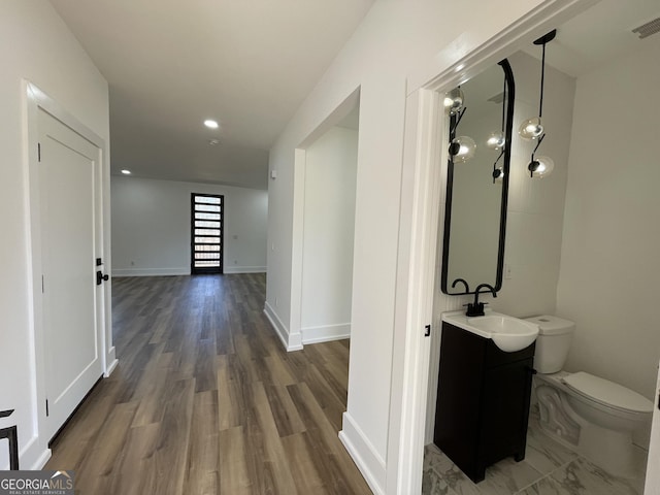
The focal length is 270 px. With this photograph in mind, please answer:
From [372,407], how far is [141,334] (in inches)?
127

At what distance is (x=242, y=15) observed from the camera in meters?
1.61

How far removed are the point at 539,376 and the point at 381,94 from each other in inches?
88.3

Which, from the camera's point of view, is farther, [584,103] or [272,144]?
[272,144]

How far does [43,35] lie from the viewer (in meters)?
1.51

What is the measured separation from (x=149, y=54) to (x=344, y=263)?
2720 millimetres

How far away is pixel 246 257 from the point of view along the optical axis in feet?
27.3

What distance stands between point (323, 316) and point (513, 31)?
3.07 m

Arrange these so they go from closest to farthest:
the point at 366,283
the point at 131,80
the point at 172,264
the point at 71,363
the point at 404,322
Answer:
the point at 404,322 < the point at 366,283 < the point at 71,363 < the point at 131,80 < the point at 172,264

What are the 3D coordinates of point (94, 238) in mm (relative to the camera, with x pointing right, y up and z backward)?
(-1941, 72, -2211)

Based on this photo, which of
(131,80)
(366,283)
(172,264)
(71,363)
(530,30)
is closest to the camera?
(530,30)

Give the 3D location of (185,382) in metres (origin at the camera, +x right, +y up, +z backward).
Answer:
(-1.29, -1.20, -2.40)

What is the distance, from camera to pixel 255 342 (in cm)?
328

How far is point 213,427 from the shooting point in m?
1.86

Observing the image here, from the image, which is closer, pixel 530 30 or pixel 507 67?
pixel 530 30

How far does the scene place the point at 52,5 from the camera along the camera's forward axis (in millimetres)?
1562

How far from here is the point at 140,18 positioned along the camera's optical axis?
1645 mm

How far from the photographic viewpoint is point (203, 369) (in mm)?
2623

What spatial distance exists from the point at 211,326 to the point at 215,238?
4.74m

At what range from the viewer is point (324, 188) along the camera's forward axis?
10.7ft

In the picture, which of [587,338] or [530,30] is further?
[587,338]

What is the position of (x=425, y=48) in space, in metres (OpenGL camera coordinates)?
(0.41, 0.85, -1.16)

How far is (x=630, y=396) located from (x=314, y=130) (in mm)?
2890
